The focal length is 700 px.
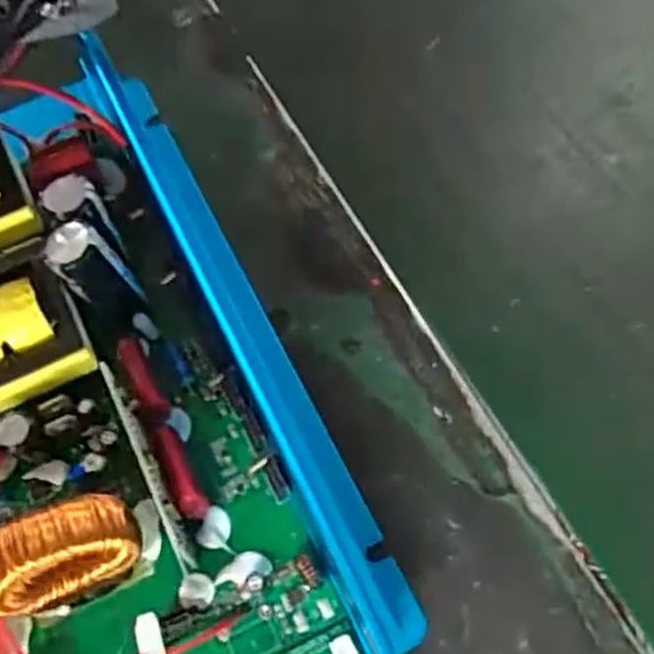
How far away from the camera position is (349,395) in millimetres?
250

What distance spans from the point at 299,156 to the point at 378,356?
9.9 cm

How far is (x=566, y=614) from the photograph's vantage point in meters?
0.215

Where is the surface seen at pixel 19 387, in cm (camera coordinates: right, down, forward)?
(-9.4, 1.9, 21.1)

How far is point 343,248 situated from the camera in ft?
0.914

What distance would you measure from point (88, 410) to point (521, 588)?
0.147m

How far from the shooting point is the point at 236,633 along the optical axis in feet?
0.656

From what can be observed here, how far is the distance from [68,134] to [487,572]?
21.6 cm

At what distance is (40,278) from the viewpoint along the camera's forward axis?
225 millimetres

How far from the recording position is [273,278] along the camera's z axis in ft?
0.895

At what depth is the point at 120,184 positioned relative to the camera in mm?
273

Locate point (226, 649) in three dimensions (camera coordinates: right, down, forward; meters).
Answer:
(-0.029, 0.094, 0.199)

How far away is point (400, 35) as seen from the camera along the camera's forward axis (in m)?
0.393

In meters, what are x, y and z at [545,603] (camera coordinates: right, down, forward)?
(0.067, 0.086, 0.217)

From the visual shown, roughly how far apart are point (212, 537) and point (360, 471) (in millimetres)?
55

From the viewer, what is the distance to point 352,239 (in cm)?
28.4
